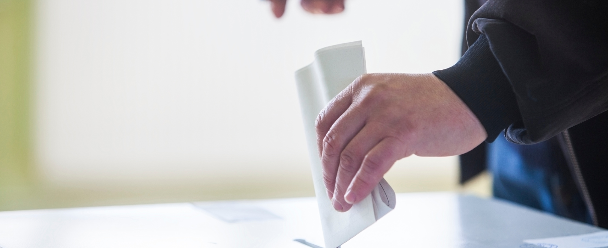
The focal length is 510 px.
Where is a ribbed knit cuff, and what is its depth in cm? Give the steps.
Position in the image: (482, 87)
Edges: (464, 53), (506, 127)
Apparent size = sqrt((506 - 464)**2 + (127 - 53)**2) = 85 px
Physical size ~ 7.5 cm
Distance = focal length * physical size / apparent size = 510 * 7.5 / 85 = 45.0 cm
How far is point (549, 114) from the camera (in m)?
0.43
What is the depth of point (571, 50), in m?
0.42
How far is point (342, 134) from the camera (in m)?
0.43
